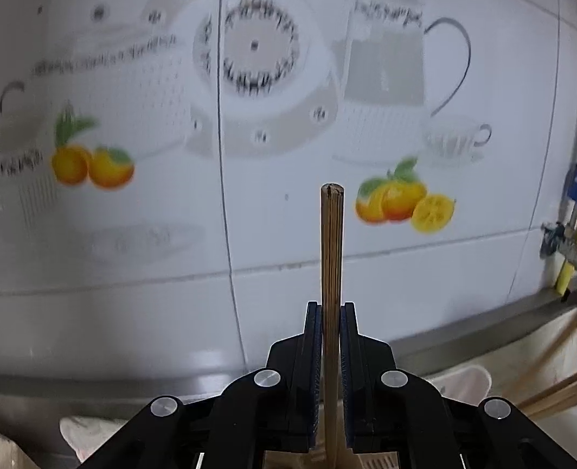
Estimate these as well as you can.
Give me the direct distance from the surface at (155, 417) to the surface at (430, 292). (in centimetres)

30.4cm

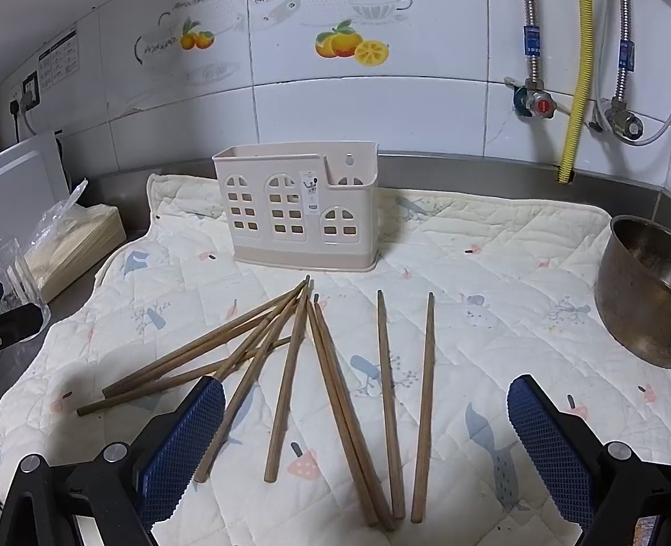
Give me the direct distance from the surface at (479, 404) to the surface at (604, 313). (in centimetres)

19.1cm

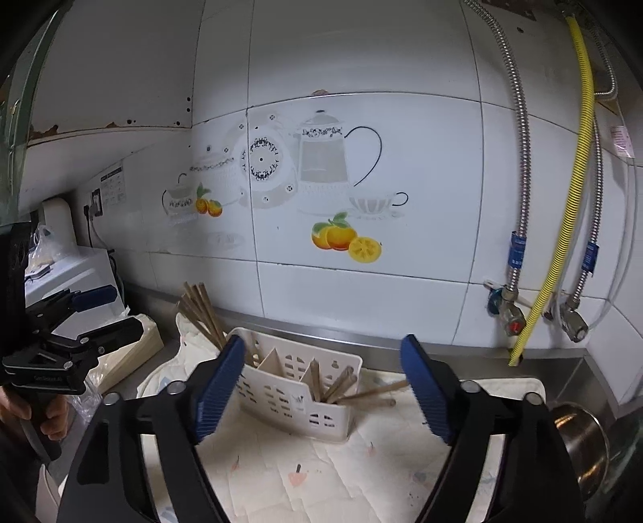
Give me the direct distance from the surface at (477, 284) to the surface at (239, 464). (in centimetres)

43.1cm

